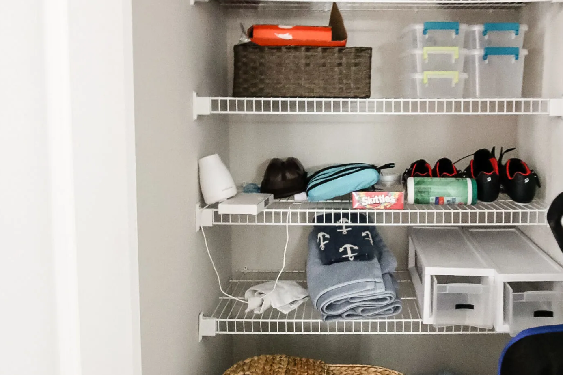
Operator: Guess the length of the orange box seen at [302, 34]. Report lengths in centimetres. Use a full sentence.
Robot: The object referred to as the orange box seen at [302, 34] is roughly 28.0 cm long.
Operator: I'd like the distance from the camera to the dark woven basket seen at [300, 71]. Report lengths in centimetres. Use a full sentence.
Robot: From the lens, the dark woven basket seen at [300, 71] is about 179.3 cm away.
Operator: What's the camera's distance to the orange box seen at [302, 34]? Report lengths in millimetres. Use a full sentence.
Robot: The distance between the lens and the orange box seen at [302, 34] is 1782 mm.
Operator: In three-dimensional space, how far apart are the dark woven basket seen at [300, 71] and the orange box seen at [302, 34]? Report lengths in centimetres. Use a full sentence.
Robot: The segment joining the dark woven basket seen at [300, 71] and the orange box seen at [302, 34] has a length of 10.9 cm.
